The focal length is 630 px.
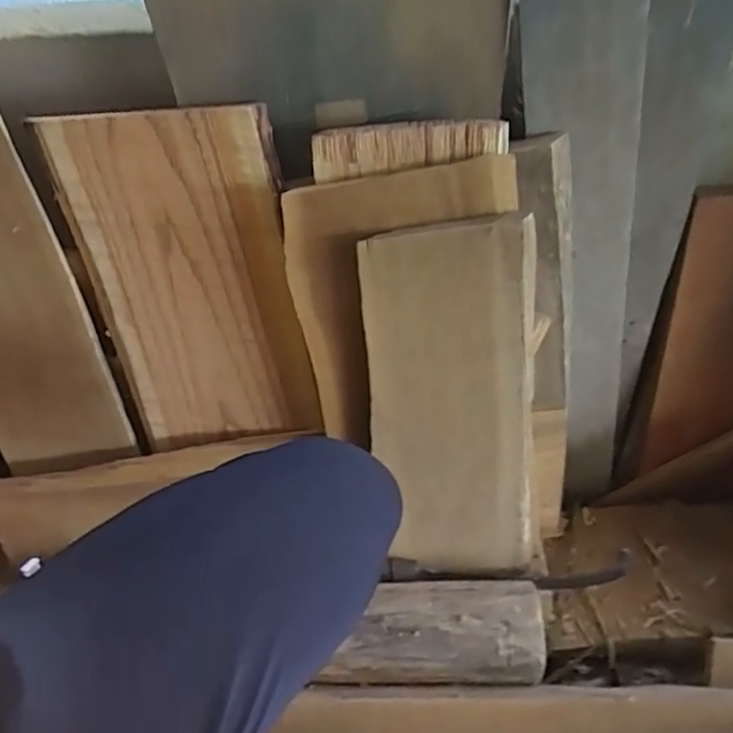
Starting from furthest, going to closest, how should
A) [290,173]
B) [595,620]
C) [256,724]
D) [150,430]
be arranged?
1. [595,620]
2. [150,430]
3. [290,173]
4. [256,724]

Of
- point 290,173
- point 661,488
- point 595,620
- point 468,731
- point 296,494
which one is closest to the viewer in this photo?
point 296,494

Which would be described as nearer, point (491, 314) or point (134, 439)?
point (491, 314)

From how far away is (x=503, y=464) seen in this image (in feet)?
2.379

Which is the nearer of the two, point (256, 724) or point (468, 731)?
point (256, 724)

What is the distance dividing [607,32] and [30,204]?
0.578m

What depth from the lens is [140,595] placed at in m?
0.415

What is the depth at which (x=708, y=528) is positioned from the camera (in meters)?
0.943

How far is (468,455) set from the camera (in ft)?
2.379

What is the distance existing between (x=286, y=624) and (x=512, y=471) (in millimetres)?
386

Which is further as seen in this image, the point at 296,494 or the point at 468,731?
the point at 468,731

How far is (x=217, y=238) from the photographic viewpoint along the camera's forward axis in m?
0.639

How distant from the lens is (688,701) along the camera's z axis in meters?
0.722

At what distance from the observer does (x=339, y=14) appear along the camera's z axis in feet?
1.937

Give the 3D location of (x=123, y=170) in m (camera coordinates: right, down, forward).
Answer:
(-0.235, -0.190, 0.605)

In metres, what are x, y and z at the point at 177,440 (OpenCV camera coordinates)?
(-0.235, 0.092, 0.781)

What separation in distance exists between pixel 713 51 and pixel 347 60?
37.4cm

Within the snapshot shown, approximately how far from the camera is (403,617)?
2.385ft

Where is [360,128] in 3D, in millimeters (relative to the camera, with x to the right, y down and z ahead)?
(-6, -216, 568)

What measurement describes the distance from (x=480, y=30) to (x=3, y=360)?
2.038 feet

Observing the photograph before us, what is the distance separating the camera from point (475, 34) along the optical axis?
592mm

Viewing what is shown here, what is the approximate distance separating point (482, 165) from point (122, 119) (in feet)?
1.090

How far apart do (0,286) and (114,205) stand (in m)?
0.176
